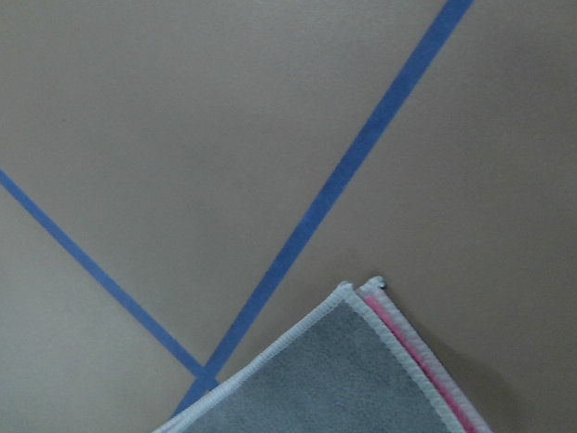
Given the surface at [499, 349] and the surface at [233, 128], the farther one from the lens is the surface at [233, 128].
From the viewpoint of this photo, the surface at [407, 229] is 209 millimeters away.
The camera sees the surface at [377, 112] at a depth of 208 millimeters.
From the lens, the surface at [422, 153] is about 202 millimeters away.
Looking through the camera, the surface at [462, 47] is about 190 millimeters away.
